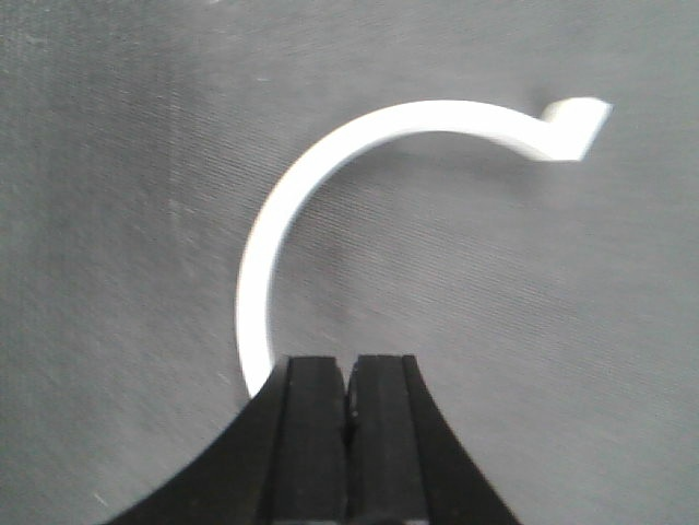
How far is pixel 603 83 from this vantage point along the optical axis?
223 millimetres

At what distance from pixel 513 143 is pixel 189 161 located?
12.4cm

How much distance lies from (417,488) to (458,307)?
146 mm

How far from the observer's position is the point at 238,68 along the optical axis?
0.209 m

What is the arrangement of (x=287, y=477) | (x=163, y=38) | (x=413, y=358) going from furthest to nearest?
(x=163, y=38)
(x=413, y=358)
(x=287, y=477)

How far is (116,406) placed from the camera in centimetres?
20.1

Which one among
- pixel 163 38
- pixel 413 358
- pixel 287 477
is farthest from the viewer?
pixel 163 38

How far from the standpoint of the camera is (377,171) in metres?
0.213

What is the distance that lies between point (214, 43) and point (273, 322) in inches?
4.32

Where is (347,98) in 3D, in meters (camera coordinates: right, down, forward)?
(0.004, -0.055, 0.212)

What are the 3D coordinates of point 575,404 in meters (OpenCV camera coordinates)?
(0.095, 0.066, 0.219)

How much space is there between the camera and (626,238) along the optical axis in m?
0.223

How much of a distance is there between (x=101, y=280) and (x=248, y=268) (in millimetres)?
58

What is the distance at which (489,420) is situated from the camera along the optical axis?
215 millimetres

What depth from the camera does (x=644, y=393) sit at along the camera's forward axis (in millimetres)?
222

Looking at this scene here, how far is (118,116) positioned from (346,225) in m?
0.096

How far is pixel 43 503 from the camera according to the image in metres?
0.198

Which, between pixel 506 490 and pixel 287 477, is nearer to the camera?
pixel 287 477

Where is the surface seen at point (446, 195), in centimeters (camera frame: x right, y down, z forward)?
(4.3, -1.8, 21.6)

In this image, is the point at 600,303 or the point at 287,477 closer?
the point at 287,477

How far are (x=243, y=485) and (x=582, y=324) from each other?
0.186 m

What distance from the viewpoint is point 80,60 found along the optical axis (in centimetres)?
20.4
